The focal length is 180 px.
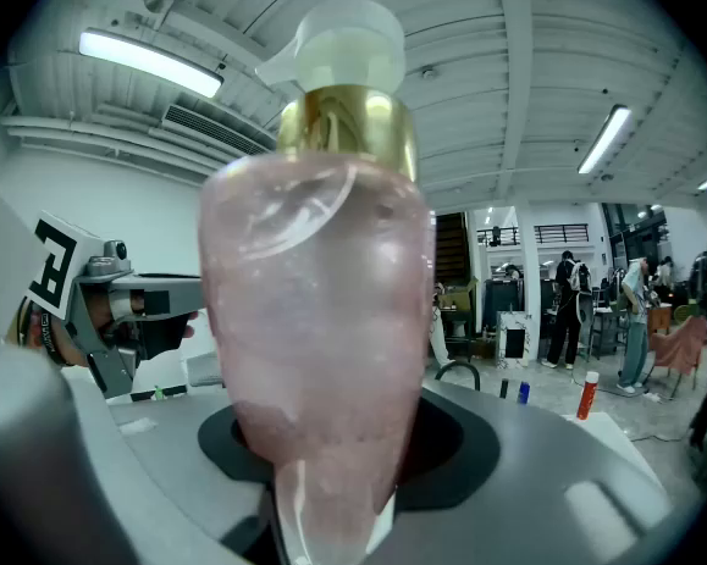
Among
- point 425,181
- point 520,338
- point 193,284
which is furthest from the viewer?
point 425,181

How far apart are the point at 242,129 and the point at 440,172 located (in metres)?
2.559

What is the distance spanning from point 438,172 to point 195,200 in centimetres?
326.4

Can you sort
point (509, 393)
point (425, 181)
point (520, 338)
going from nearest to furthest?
1. point (509, 393)
2. point (520, 338)
3. point (425, 181)

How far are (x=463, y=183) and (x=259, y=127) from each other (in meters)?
2.890

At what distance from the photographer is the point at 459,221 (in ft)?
11.391

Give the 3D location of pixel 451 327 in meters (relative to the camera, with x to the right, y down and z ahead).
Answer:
(1.768, 0.813, 3.065)

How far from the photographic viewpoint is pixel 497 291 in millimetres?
2691

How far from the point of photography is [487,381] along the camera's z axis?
71.33 inches

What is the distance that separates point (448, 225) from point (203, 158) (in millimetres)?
4241

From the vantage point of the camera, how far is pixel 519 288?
2527 millimetres

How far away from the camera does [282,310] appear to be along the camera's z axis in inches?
1.65

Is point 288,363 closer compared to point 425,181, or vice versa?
point 288,363

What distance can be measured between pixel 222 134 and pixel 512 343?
4.199 m

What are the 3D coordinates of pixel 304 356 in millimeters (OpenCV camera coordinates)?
(-12, 18, 42)

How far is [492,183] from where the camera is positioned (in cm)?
237.2

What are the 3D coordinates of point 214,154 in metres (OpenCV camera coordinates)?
(-1.435, -1.336, 1.420)

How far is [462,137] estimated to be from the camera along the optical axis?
1600 mm

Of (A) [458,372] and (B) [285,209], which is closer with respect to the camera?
(B) [285,209]

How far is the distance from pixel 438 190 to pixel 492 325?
2484mm

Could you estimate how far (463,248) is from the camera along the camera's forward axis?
389.7 centimetres

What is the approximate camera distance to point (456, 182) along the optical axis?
98.96 inches

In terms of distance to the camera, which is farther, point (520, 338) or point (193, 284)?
point (520, 338)
